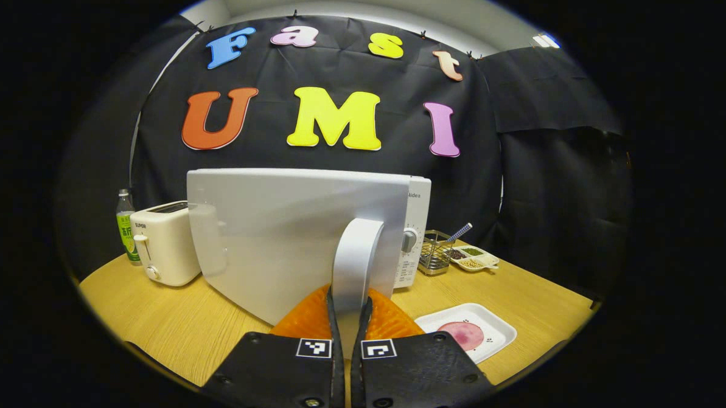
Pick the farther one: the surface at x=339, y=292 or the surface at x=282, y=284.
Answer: Probably the surface at x=282, y=284.
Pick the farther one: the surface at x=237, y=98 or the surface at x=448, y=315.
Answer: Probably the surface at x=237, y=98.
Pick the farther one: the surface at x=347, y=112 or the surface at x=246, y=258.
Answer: Probably the surface at x=347, y=112.
